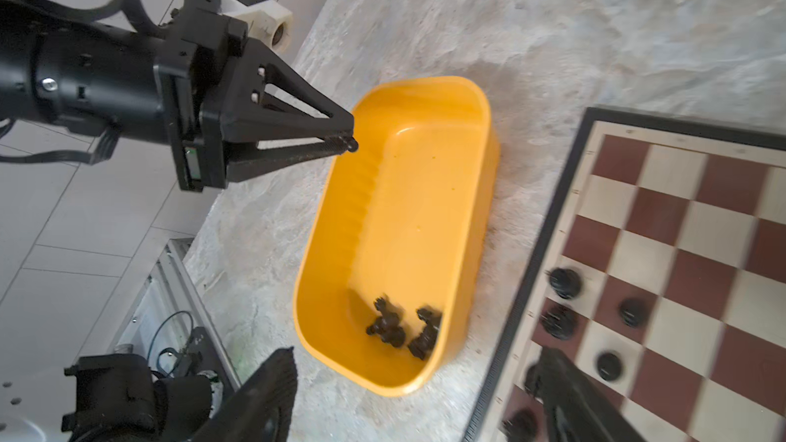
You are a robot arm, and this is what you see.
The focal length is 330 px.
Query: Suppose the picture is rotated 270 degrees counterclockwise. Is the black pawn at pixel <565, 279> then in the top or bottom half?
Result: bottom
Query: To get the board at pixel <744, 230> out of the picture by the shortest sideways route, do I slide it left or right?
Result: right
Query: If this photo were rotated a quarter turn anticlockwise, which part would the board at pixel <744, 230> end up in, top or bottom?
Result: top
